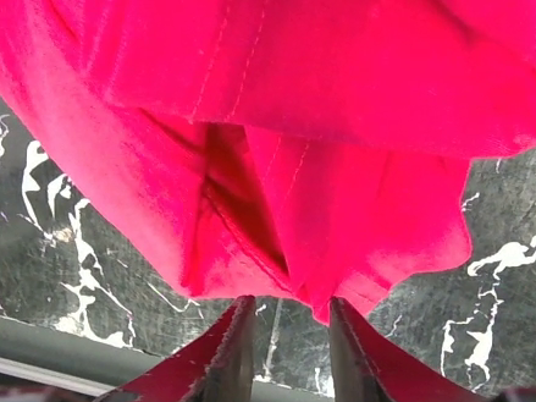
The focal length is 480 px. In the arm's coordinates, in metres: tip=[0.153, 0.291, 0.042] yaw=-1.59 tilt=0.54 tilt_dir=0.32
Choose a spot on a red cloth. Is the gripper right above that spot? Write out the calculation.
Red cloth: pixel (275, 114)
Where the gripper would land: (292, 302)
Gap right in the image: about 0.006 m (as if seen from straight overhead; perspective puts the point's pixel left of the landing spot)
Gap up in the image: about 0.062 m
Image right, in the arm's axes = (cos(yaw), sin(yaw)) = (cos(-1.59), sin(-1.59)) = (-0.019, -1.000)
Image up, in the arm's axes = (-sin(yaw), cos(yaw)) = (1.000, -0.019)
Move = gap right * image right + gap up * image up = 0.006 * (-0.019, -1.000) + 0.062 * (1.000, -0.019) = (0.062, -0.007) m
New position = tip + move = (0.153, 0.291) + (0.062, -0.007) = (0.215, 0.284) m
Distance to move = sqrt(0.062^2 + (-0.007)^2) = 0.062 m
Lined up (within 0.02 m)? 0.062 >= 0.02, so no
